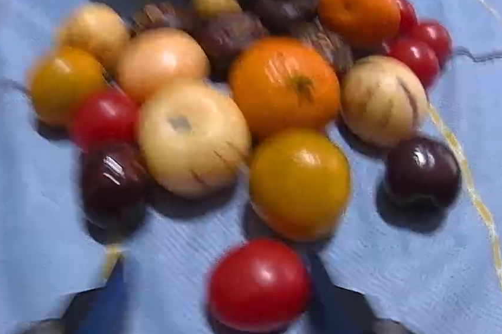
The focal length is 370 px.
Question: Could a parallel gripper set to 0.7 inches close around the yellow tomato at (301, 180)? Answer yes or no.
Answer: No.

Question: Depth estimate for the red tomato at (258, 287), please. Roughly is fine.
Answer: 4 inches.

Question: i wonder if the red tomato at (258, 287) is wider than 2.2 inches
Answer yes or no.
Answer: No.

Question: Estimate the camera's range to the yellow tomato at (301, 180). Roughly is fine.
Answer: 4 inches.

